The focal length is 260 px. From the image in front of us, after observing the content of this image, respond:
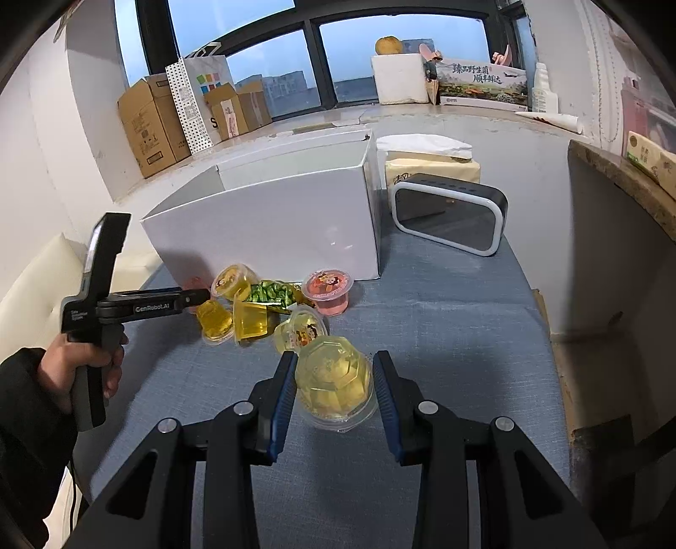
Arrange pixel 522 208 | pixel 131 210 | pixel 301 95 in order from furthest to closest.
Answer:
pixel 301 95 → pixel 131 210 → pixel 522 208

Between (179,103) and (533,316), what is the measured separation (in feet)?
3.587

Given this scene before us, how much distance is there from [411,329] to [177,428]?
0.188m

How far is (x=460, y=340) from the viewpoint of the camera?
0.192 metres

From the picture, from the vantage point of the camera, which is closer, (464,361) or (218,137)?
(464,361)

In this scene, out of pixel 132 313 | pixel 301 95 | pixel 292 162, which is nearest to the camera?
pixel 132 313

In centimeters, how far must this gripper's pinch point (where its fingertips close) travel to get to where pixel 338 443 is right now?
7.0

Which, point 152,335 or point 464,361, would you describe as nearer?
point 464,361

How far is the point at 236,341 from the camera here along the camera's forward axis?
22.3cm

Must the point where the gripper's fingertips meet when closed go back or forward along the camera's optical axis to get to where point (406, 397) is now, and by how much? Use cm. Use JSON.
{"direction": "back", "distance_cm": 4.8}

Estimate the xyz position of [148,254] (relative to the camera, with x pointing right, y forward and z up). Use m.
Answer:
(-0.686, 0.783, 0.142)

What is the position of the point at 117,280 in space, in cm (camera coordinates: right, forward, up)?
(-93.4, 83.5, 5.2)

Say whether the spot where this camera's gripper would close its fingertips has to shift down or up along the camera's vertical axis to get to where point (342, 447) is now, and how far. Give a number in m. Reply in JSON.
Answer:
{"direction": "down", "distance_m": 0.068}

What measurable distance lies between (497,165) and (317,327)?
0.490m

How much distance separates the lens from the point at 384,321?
0.223m

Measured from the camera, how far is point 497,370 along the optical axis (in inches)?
6.43

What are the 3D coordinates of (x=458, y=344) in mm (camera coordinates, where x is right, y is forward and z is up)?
(101, 189, -42)

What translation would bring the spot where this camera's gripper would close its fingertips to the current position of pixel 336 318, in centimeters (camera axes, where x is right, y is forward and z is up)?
(0.2, 10.8, 1.2)

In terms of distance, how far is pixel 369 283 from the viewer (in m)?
0.262

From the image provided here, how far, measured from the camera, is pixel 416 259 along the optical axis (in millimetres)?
275

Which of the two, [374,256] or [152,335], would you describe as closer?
[374,256]

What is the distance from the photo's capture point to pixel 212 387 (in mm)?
205

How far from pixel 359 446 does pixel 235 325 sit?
0.147 meters

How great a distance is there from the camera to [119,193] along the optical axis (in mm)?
683

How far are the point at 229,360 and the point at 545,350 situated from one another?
0.282 meters

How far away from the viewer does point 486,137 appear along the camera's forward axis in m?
0.372

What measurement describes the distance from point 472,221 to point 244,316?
248 mm
